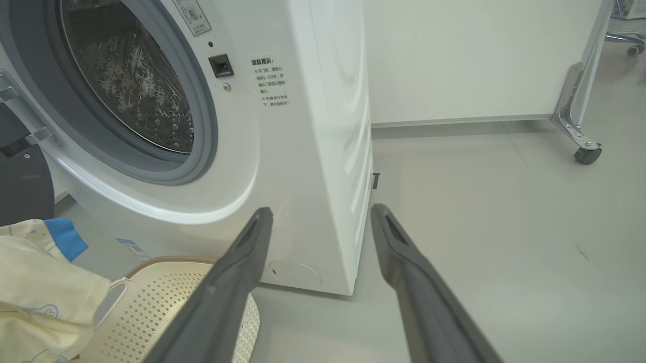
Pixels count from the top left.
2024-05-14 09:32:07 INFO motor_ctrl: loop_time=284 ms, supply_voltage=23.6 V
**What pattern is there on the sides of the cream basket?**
Rows of small holes

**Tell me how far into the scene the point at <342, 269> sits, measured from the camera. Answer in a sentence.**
It's about 41.5 centimetres away.

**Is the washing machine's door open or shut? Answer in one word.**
Open

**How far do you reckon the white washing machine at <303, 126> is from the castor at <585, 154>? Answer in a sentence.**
That's roughly 82.1 centimetres.

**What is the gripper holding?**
The gripper isn't holding anything.

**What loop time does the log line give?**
The log line gives a loop time of 284 ms.

